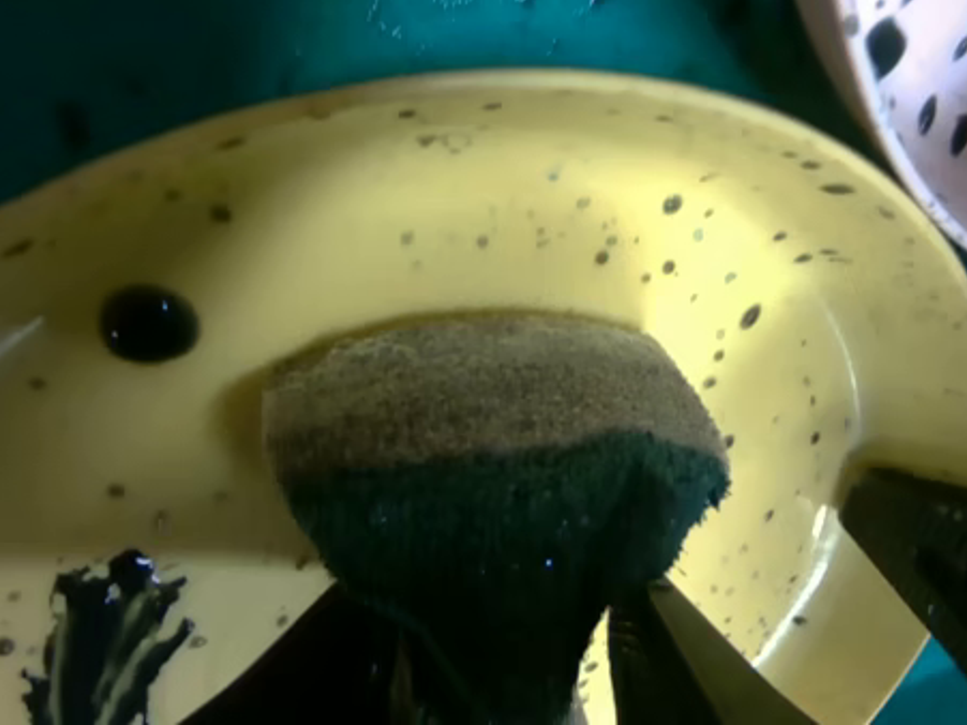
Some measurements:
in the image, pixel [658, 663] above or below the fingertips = below
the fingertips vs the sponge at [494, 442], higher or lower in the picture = lower
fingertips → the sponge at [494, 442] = 30 millimeters
